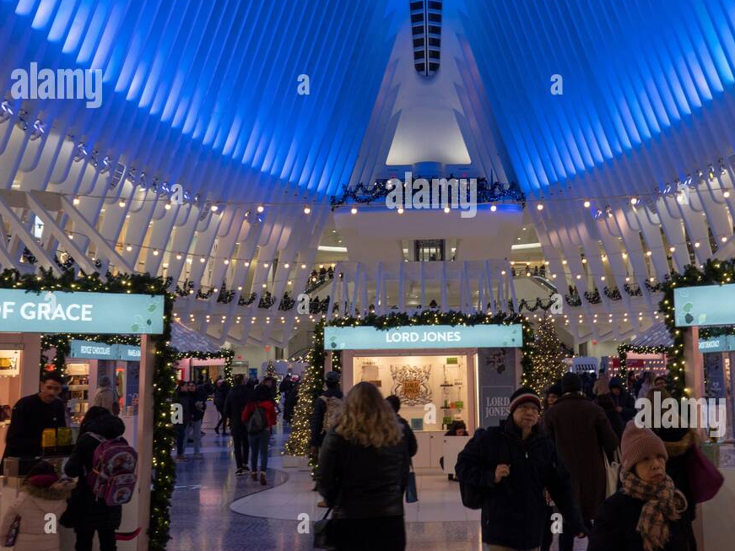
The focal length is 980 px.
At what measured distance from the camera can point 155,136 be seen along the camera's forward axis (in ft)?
78.4

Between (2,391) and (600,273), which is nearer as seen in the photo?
(2,391)

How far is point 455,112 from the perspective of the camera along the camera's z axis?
1777 inches

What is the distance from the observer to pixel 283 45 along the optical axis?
28.0m

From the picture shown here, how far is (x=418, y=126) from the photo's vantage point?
4612 cm

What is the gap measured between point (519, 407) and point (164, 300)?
4.54m

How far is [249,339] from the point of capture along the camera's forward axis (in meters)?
39.2

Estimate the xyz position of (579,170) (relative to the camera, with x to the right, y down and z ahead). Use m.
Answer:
(7.30, -3.63, 33.19)

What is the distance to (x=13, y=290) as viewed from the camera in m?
8.46

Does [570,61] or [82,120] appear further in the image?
[570,61]

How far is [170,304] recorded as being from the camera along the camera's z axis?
9276mm

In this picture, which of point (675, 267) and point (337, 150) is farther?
point (337, 150)

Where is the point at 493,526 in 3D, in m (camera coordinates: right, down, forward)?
(0.66, 1.30, 5.12)

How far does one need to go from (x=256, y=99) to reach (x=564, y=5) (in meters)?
9.23

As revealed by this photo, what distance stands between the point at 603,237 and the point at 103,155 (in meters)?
18.4

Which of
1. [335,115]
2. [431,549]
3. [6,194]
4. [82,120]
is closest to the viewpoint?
[431,549]

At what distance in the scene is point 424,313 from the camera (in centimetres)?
1596

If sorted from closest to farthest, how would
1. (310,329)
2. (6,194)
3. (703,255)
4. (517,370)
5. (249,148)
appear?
(6,194) → (517,370) → (703,255) → (249,148) → (310,329)

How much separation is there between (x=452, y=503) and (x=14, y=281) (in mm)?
6498

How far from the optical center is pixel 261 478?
1511 cm

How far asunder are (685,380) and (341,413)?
5274mm

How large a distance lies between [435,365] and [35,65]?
340 inches

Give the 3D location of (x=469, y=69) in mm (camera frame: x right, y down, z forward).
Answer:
(4478, -9041, 42394)
